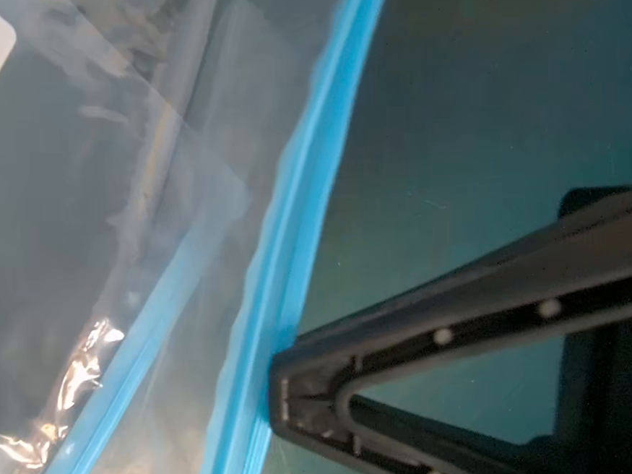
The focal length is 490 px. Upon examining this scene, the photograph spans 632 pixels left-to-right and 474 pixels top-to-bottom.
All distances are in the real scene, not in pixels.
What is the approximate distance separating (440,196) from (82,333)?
7.14 inches

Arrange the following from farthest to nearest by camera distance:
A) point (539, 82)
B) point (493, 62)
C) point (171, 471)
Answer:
1. point (539, 82)
2. point (493, 62)
3. point (171, 471)

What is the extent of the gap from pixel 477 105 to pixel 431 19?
47mm

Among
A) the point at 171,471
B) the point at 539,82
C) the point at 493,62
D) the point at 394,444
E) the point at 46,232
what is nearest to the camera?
the point at 394,444

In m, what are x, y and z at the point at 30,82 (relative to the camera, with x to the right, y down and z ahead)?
(-0.084, -0.044, 0.134)

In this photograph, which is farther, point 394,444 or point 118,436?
point 118,436

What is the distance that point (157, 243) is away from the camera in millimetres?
159

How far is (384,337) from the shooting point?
0.103 metres

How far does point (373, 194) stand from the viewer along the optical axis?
0.232m

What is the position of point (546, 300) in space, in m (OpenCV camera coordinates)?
(0.038, 0.012, 0.101)

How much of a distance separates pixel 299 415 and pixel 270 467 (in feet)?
0.315

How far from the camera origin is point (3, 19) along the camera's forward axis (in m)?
0.130

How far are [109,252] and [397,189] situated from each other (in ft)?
0.455

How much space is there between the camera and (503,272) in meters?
0.103

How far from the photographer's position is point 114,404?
14.5 centimetres

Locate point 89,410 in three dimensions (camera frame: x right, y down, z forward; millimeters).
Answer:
(-72, 52, 139)

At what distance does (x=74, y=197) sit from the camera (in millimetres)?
141

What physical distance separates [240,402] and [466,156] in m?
0.200

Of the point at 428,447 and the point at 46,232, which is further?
the point at 46,232

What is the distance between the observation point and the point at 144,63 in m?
0.160

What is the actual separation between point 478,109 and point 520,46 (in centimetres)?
4.6

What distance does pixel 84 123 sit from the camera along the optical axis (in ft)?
0.474

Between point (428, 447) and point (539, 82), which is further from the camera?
point (539, 82)
